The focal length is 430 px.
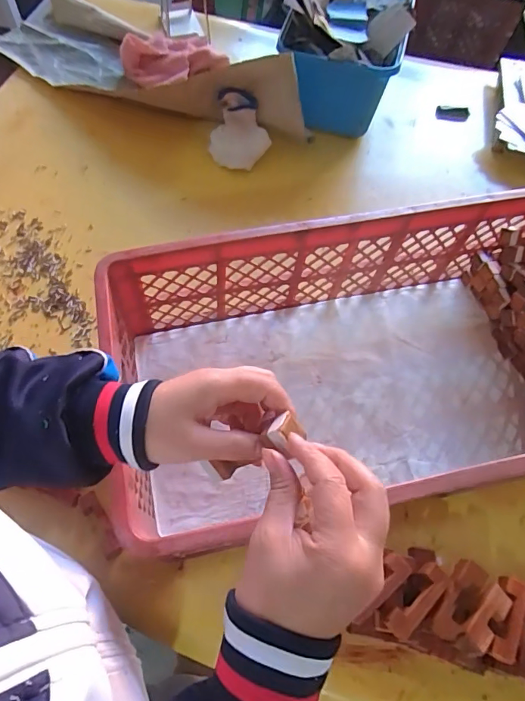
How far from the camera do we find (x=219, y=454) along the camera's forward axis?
0.279 m

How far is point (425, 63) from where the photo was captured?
3.202ft

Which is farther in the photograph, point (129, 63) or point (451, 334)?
point (129, 63)

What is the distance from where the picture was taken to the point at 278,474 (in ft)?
0.854

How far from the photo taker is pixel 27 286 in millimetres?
658

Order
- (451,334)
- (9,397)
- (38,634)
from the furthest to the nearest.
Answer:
(451,334) > (9,397) > (38,634)

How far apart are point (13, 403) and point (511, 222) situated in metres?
0.651

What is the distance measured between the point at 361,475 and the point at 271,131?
2.359 ft

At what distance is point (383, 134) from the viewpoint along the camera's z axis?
0.865 meters

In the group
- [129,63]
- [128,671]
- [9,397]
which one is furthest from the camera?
[129,63]

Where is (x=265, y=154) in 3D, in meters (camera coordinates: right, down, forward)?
(0.004, -0.364, 0.787)

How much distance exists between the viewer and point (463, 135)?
0.913 meters

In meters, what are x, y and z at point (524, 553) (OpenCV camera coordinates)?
(0.317, 0.247, 0.556)

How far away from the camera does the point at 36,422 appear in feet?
0.895

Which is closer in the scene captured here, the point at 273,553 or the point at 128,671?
the point at 273,553

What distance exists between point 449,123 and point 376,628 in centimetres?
92.4

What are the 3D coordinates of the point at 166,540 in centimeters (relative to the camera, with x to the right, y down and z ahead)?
(-8.2, 15.8, 36.1)

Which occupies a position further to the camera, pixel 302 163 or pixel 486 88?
pixel 486 88

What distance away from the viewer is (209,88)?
768 millimetres

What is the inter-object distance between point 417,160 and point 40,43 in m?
0.858

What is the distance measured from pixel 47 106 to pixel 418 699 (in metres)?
1.119

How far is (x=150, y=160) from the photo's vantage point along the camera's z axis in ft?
2.581

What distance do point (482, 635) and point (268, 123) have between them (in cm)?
79.9
